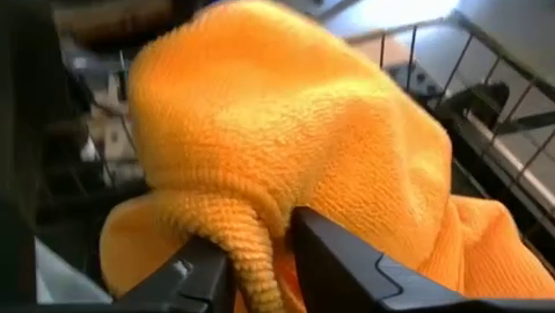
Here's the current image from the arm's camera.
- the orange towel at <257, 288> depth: 9 cm
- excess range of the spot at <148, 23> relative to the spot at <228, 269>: 4 cm
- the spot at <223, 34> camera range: 11 cm
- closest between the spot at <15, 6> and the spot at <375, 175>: the spot at <15, 6>
